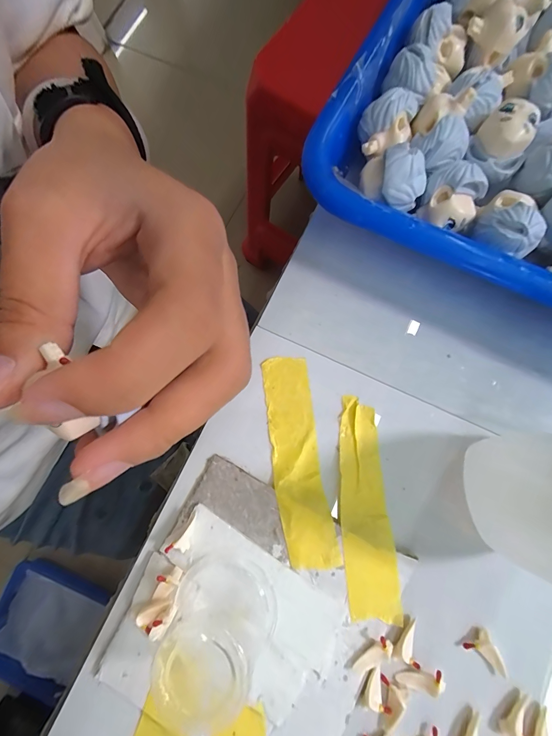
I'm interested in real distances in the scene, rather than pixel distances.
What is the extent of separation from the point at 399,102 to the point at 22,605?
116.5 centimetres

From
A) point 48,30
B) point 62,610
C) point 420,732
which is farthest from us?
point 62,610

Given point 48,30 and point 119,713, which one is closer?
point 119,713

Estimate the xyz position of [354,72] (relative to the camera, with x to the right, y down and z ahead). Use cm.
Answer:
(3.3, -12.3, 13.3)

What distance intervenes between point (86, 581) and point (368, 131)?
42.22 inches

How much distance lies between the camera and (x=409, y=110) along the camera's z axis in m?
0.13

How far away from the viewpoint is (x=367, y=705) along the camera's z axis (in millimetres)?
115

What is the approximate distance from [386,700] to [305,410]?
109 millimetres

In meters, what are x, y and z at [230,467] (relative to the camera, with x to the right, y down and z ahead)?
(-0.019, 0.042, 0.134)

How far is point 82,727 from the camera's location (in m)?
0.12

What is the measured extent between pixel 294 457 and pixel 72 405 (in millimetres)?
89

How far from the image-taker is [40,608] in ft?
2.57

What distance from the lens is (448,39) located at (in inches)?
5.32

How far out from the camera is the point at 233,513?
0.13 meters

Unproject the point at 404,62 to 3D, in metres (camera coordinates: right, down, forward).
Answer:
(0.053, -0.127, 0.133)

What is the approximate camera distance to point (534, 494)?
0.319ft

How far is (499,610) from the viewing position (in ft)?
0.41

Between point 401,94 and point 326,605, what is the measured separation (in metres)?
0.20

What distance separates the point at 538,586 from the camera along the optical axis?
0.403ft

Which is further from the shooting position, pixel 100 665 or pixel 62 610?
pixel 62 610

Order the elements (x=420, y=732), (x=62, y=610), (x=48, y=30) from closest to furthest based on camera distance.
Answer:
(x=420, y=732) < (x=48, y=30) < (x=62, y=610)
